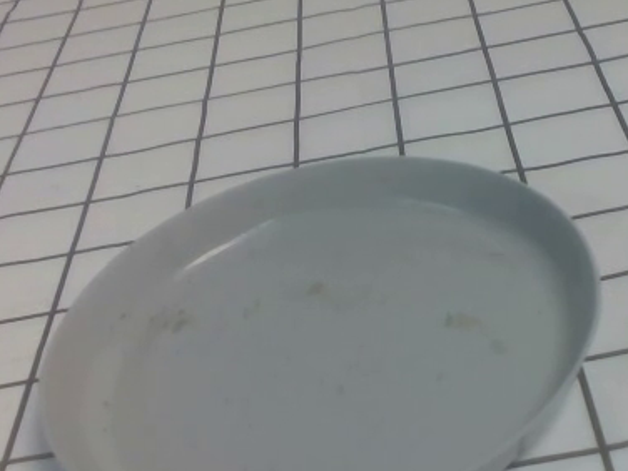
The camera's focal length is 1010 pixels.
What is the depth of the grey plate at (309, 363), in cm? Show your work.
Physical size ≈ 19.3 cm
Edge pixels: (44, 425), (595, 287)
Size in the image = √((595 − 44)² + (425 − 287)²) = 568 px
Distance = focal length × physical size / size in the image = 1010 × 19.3 / 568 = 34.3 cm
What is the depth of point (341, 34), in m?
0.60
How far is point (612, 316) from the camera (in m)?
0.36
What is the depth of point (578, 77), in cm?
50.4
